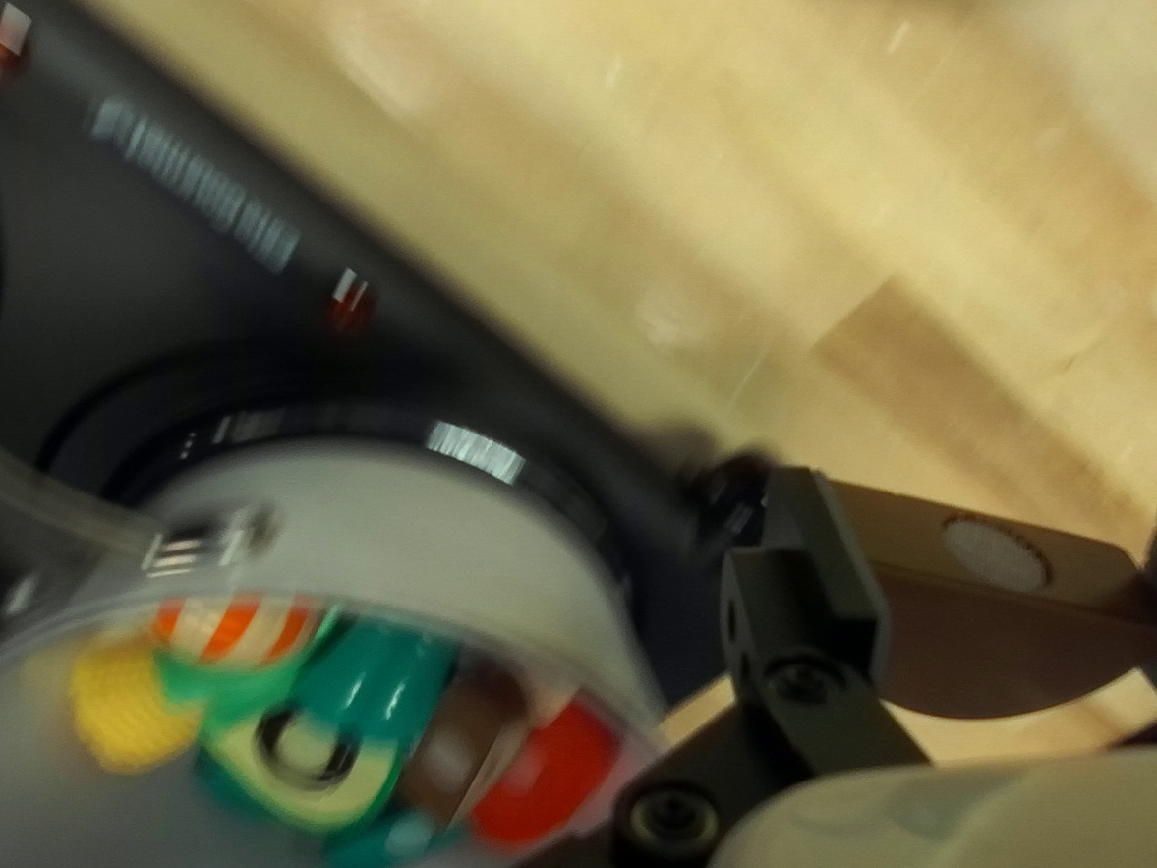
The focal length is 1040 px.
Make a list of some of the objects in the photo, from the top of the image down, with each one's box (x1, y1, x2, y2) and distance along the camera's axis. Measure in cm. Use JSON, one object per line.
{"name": "orange striped toy", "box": [151, 595, 322, 667], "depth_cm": 26.1}
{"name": "teal plastic toy", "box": [202, 620, 456, 835], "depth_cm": 30.9}
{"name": "yellow toy corn", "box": [68, 639, 204, 774], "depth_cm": 28.8}
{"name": "red toy food", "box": [469, 702, 619, 848], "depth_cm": 30.6}
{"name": "green toy avocado", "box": [204, 707, 403, 834], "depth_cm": 31.1}

